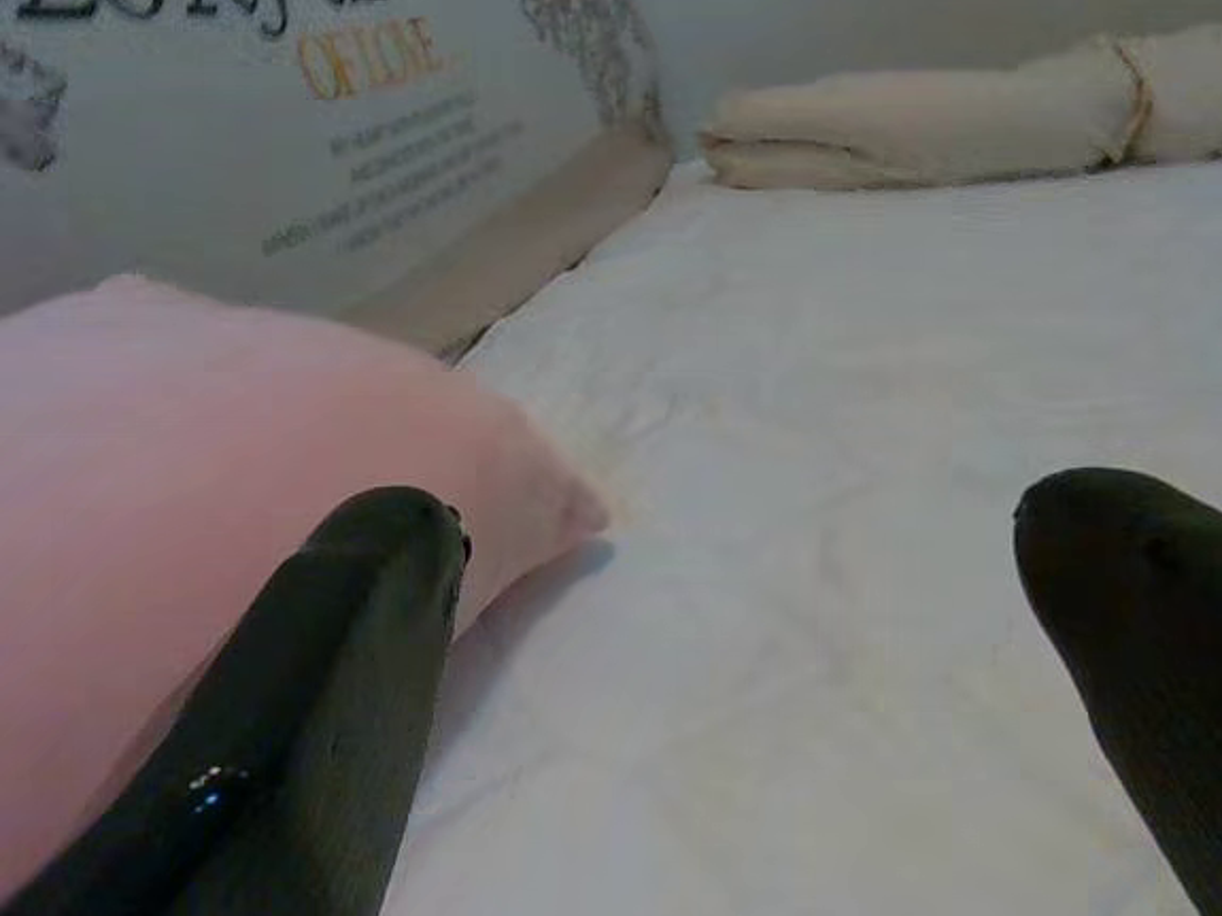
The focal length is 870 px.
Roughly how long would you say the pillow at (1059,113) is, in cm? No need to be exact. 50
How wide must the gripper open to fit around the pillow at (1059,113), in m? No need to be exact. 0.13
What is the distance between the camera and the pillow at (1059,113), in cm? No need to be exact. 95
